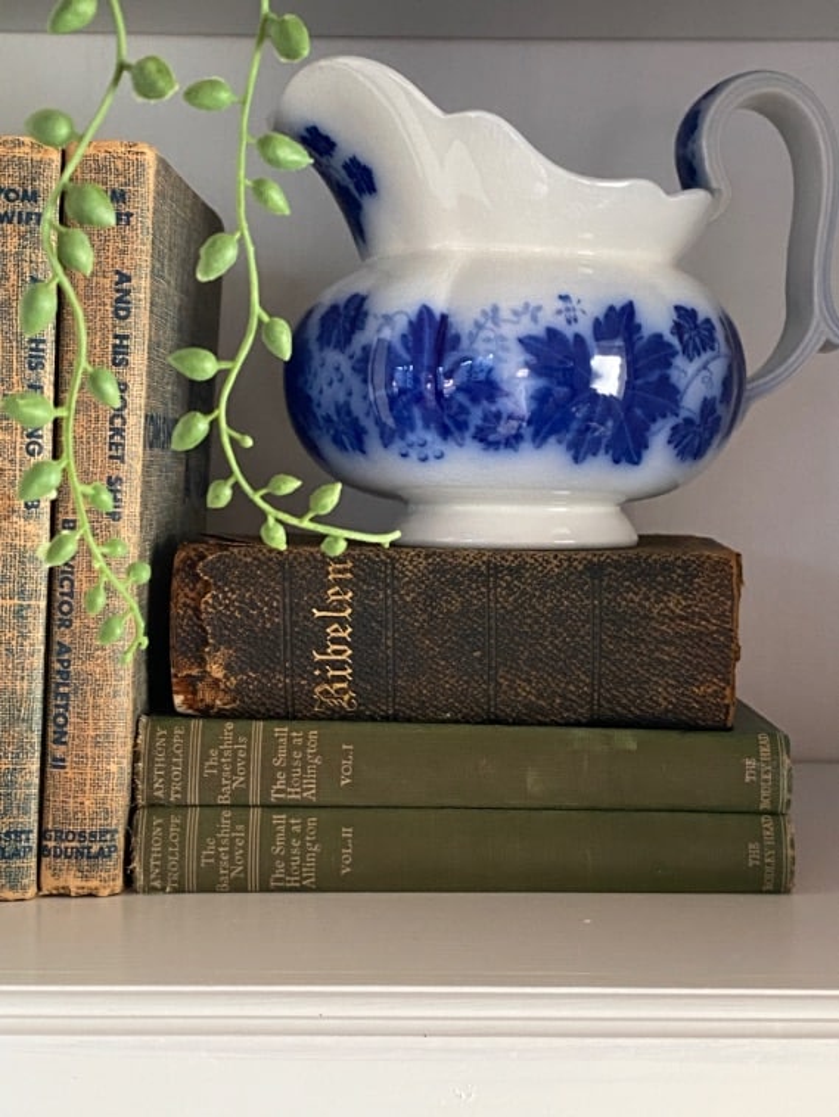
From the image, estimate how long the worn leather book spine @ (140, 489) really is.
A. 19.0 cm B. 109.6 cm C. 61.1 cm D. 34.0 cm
A
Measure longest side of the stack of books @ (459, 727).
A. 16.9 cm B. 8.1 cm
A
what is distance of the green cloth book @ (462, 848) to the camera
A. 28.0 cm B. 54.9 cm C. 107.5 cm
B
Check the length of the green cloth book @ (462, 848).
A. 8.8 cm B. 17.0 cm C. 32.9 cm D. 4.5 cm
B
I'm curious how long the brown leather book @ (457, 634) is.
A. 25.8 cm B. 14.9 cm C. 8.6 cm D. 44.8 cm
B
